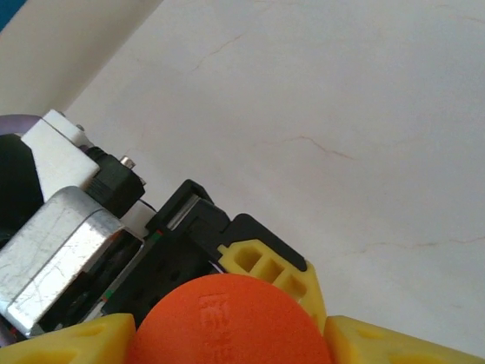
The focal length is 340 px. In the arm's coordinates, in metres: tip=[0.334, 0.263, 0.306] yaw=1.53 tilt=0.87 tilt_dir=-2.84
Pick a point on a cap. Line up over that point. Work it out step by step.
Cap: at (226, 356)
Spot straight below the gripper: (229, 330)
Gap right in the image ≈ 0.005 m
Gap up in the image ≈ -0.006 m
Image right, in the arm's axes = (cos(yaw), sin(yaw)) = (cos(1.53), sin(1.53)) = (0.041, 0.999)
Image up, in the arm's axes = (-sin(yaw), cos(yaw)) = (-0.999, 0.041)
Move = gap right × image right + gap up × image up = 0.005 × (0.041, 0.999) + (-0.006) × (-0.999, 0.041) = (0.006, 0.005) m
Target = tip + move = (0.334, 0.263) + (0.006, 0.005) = (0.340, 0.268) m
Distance to move = √(0.006² + 0.005²) = 0.008 m
Lined up already (within 0.02 m)? 0.008 < 0.02, so yes
